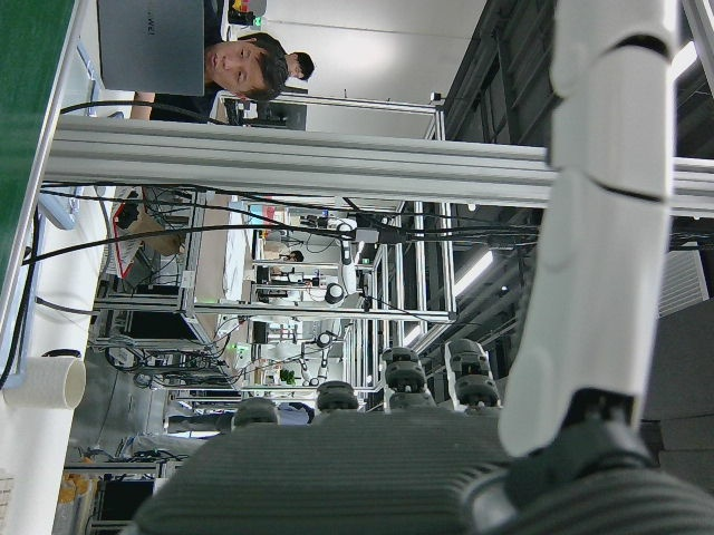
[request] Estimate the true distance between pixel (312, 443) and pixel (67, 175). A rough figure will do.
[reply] 0.51 meters
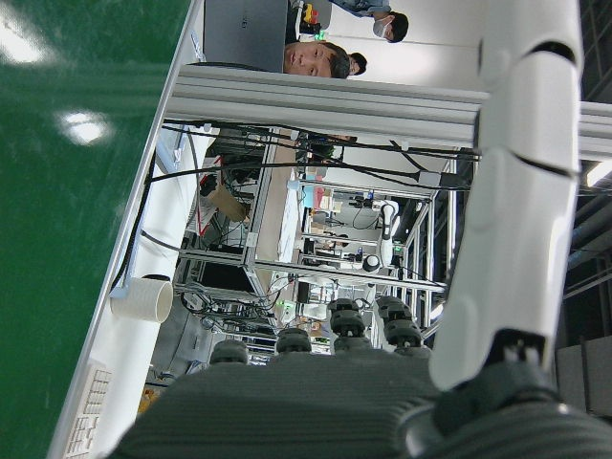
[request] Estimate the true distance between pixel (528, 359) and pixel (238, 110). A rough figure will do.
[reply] 0.46 meters
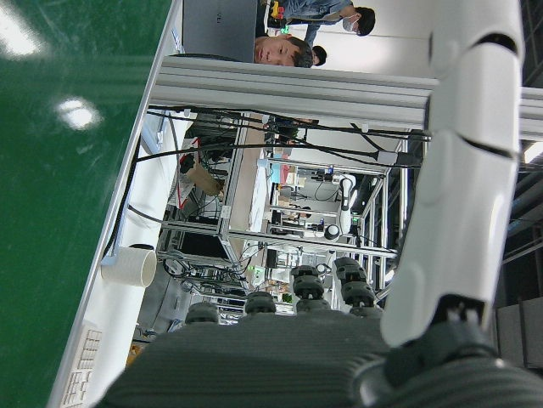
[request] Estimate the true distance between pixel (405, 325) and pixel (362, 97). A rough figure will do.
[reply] 0.45 meters
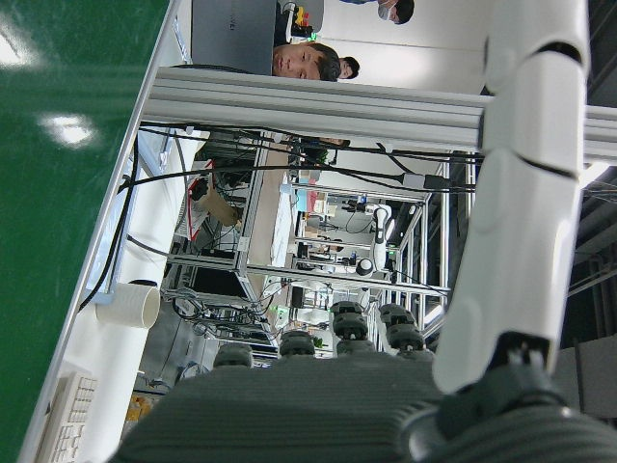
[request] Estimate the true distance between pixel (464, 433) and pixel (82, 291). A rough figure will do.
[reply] 0.28 meters
